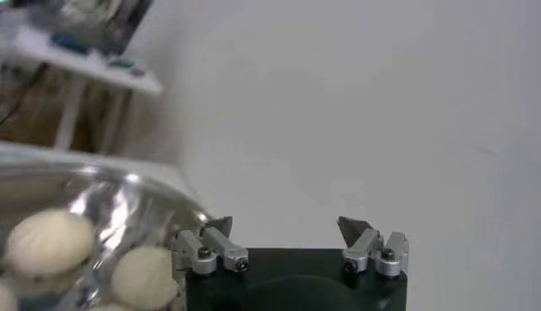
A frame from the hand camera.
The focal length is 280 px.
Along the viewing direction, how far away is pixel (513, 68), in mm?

Pixel (513, 68) sits about 325 millimeters away.

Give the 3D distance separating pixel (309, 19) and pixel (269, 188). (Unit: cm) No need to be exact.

Around 37 centimeters.

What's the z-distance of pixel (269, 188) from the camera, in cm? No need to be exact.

60 centimeters from the camera.

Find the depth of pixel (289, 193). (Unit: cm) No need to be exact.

It's 56 centimeters away.

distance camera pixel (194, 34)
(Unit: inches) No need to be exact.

It's about 40 inches away.

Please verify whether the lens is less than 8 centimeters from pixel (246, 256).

No

